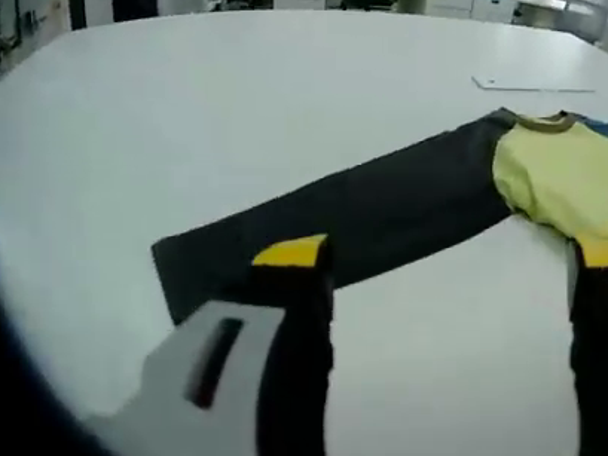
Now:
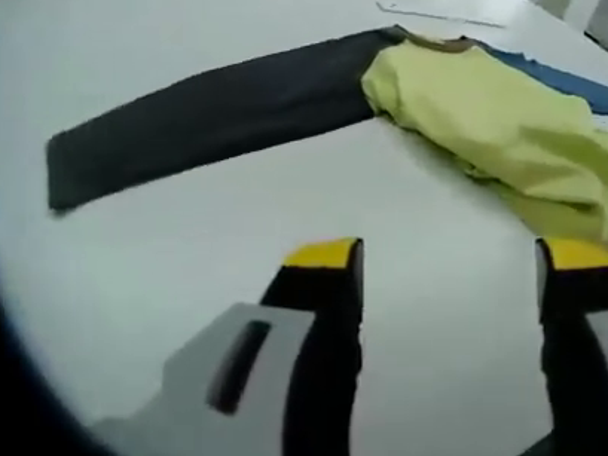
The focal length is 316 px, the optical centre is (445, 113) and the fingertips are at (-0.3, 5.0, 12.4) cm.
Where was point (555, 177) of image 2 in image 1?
out of view
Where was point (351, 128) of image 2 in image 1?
[492, 230]
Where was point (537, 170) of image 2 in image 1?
out of view
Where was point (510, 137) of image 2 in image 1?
out of view
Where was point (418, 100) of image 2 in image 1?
[548, 194]
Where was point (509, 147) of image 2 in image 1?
out of view
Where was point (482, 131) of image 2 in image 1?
out of view
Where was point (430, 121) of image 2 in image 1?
[563, 216]
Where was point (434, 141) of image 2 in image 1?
[567, 235]
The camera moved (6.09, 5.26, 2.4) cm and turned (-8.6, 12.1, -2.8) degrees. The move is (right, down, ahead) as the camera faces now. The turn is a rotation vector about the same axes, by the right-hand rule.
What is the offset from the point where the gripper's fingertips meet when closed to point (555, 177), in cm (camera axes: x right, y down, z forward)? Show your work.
Match in image 1: out of view, so can't triangulate
Estimated depth ≈ 24.3 cm
Right of the camera ≈ 9.0 cm
Down from the camera ≈ 5.2 cm
Offset = (right, down, depth) − fingertips = (9.0, 5.2, 24.3) − (-0.3, 5.0, 12.4) = (9.3, 0.2, 11.9) cm
Would closing now pinch that exact spot? no
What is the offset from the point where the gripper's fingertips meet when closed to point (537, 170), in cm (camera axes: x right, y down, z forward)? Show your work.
Match in image 1: out of view, so can't triangulate
Estimated depth ≈ 24.6 cm
Right of the camera ≈ 7.5 cm
Down from the camera ≈ 4.6 cm
Offset = (right, down, depth) − fingertips = (7.5, 4.6, 24.6) − (-0.3, 5.0, 12.4) = (7.8, -0.4, 12.2) cm
Would closing now pinch that exact spot? no
